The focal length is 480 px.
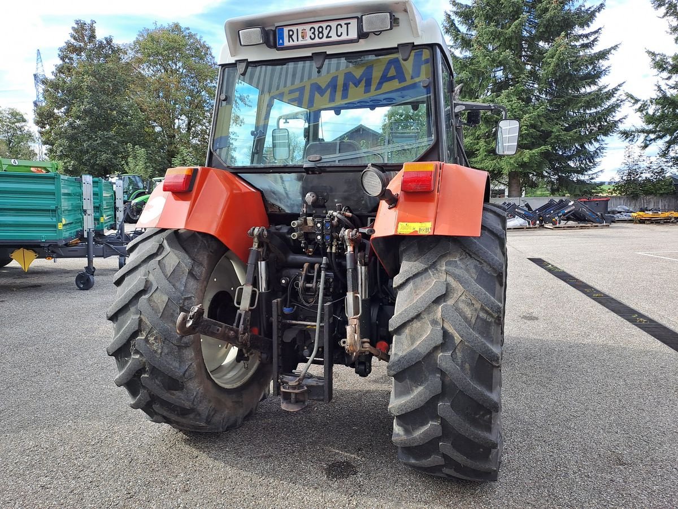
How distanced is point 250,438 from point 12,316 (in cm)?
502

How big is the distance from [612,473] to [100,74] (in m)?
31.9

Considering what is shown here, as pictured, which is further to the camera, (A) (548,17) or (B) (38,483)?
(A) (548,17)

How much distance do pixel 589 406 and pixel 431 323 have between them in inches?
82.9

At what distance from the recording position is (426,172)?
2354mm

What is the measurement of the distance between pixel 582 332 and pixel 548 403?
2.37m

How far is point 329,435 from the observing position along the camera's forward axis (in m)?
3.03

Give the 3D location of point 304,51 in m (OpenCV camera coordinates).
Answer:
(-0.22, -1.29, 3.06)

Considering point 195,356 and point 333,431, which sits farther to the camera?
point 333,431

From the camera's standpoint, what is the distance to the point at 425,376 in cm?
217

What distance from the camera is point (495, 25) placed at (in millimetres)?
27953

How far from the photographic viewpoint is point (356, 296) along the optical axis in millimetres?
2521

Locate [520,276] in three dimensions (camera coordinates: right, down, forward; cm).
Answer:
(355, 44, 944)

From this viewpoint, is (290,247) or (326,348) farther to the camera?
(290,247)

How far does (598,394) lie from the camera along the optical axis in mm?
3768

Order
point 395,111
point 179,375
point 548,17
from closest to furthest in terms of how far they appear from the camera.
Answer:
point 179,375, point 395,111, point 548,17

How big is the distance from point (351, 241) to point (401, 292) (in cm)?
41

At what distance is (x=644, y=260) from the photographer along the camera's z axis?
11.2 metres

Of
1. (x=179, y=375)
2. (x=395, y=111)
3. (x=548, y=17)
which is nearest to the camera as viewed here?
(x=179, y=375)

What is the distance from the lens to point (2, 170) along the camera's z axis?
916 cm

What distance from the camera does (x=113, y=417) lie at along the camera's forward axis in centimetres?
332

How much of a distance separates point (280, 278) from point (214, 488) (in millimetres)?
1195

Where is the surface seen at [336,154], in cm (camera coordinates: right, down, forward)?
(-2, -63, 301)
